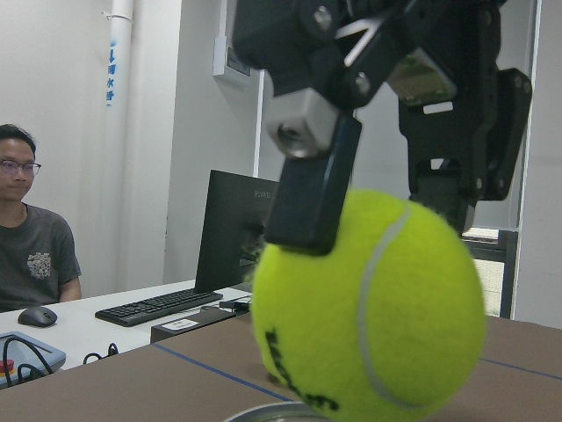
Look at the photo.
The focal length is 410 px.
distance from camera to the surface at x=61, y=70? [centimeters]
About 231 cm.

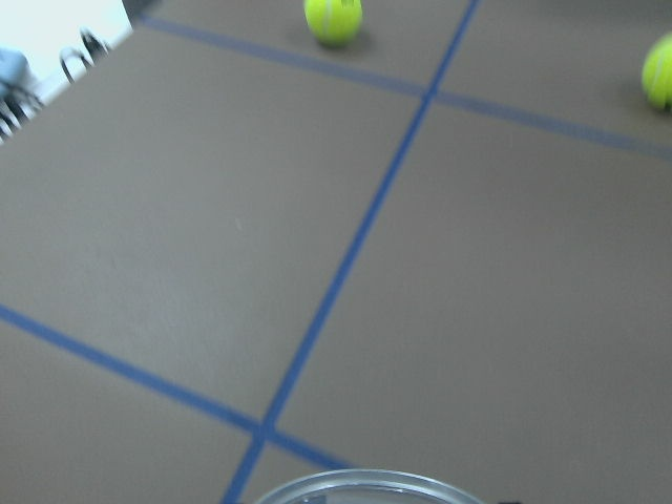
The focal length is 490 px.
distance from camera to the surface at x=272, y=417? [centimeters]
About 35 cm.

